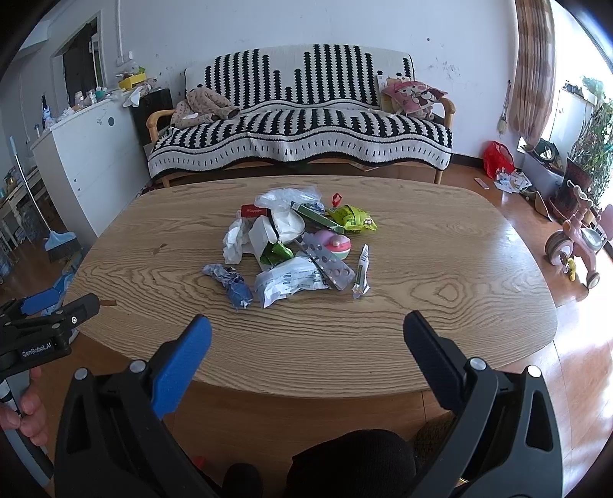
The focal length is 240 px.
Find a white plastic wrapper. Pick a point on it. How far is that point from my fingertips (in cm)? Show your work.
Where the fingertips would meet: pixel (309, 315), depth ≈ 12.9 cm
White plastic wrapper: pixel (299, 274), depth ≈ 33.7 cm
Forward = object depth - fingertip depth = 33.7 - 12.9 = 20.8 cm
Right of the fingertips ≈ -1.3 cm
Down from the fingertips ≈ -0.3 cm
Distance = √(forward² + right² + down²) = √(20.8² + (-1.3)² + (-0.3)²) = 20.8 cm
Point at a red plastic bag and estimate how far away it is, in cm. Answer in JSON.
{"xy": [497, 156], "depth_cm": 153.8}
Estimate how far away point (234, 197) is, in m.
0.573
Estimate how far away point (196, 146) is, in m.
1.016
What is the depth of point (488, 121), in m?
1.459
